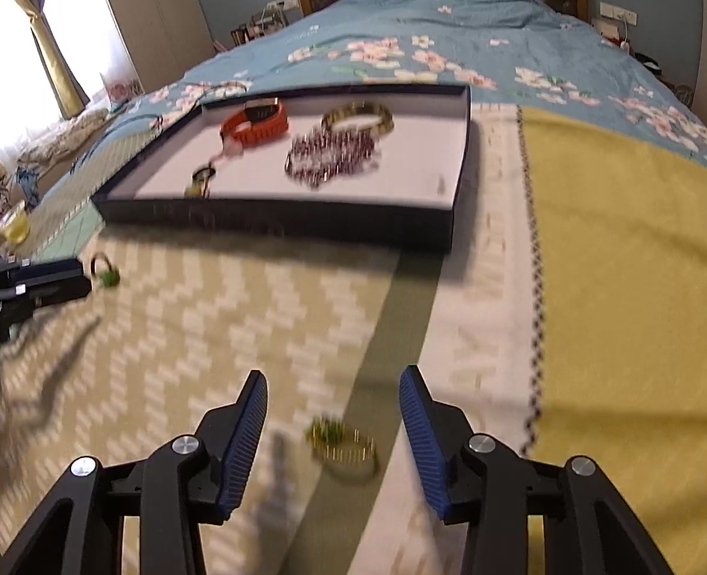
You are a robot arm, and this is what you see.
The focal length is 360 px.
Looking through the camera, the point at (145, 289) is about 198 millimeters away.
Between the point at (373, 564) and the point at (421, 260), the one more in the foreground is the point at (373, 564).
Along the camera's viewing axis, the point at (480, 109) is 278 millimeters out.
